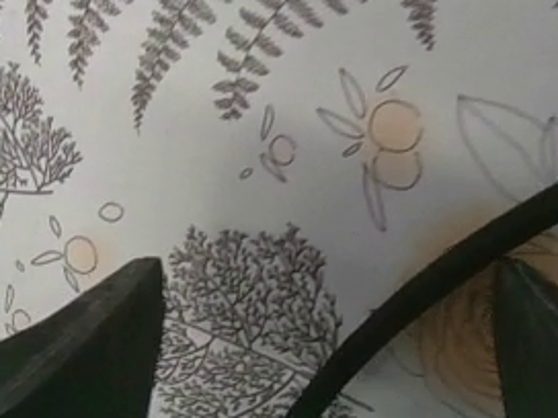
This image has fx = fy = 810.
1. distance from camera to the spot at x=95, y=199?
Roughly 18.7 cm from the viewpoint.
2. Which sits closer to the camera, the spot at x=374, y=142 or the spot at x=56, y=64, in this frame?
Looks like the spot at x=374, y=142.
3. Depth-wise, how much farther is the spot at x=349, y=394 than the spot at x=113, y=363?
The spot at x=349, y=394 is farther by 5.0 cm.
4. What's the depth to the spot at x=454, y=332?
Its depth is about 15.7 cm.
